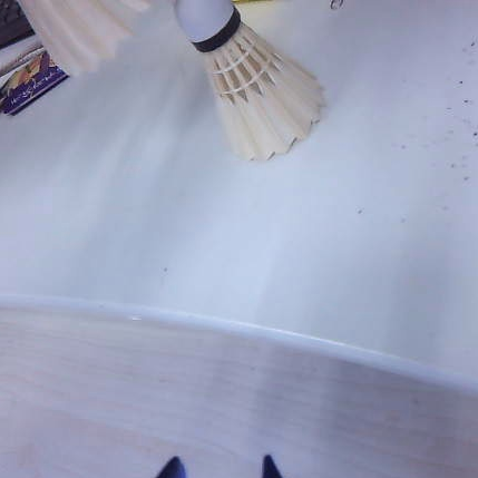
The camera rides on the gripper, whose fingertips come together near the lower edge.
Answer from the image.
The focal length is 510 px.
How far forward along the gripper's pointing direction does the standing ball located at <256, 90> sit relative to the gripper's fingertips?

About 19.9 centimetres.

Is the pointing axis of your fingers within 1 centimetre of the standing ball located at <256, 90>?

no

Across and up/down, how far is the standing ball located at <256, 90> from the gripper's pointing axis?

0.3 centimetres left and 2.4 centimetres up.

